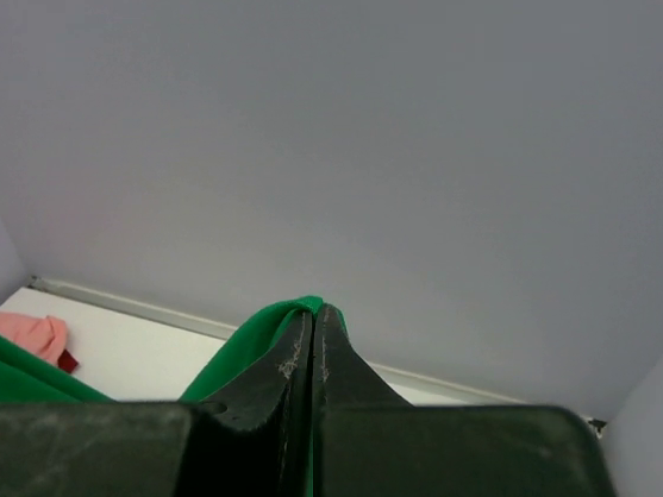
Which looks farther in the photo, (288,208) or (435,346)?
(435,346)

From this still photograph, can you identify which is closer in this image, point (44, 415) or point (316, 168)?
point (44, 415)

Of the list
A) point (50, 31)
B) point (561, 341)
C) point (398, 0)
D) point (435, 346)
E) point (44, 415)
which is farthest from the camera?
point (435, 346)

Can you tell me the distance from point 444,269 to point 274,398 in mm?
646

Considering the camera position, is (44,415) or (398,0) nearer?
(44,415)

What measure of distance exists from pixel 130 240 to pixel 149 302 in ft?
0.52

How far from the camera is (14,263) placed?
97.7cm

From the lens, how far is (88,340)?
878mm

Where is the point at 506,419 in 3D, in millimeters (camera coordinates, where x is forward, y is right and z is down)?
(33, 12, 12)

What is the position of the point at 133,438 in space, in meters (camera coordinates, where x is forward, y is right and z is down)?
(0.032, -0.014, 0.013)

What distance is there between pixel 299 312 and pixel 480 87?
1.554ft

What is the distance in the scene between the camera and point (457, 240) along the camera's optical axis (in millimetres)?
663

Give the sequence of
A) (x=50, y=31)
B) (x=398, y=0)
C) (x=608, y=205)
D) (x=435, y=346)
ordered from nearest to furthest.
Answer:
1. (x=398, y=0)
2. (x=608, y=205)
3. (x=50, y=31)
4. (x=435, y=346)

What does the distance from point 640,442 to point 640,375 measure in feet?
0.33

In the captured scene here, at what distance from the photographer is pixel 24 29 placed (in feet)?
2.13

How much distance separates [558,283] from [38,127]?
2.739 ft

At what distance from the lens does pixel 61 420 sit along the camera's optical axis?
3.3 centimetres

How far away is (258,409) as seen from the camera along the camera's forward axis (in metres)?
0.07

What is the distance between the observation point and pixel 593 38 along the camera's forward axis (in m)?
0.47

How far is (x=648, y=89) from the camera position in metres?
0.48

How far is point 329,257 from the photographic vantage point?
0.75 meters

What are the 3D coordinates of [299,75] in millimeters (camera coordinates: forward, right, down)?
(581, -40, -213)

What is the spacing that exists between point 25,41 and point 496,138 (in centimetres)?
65.6
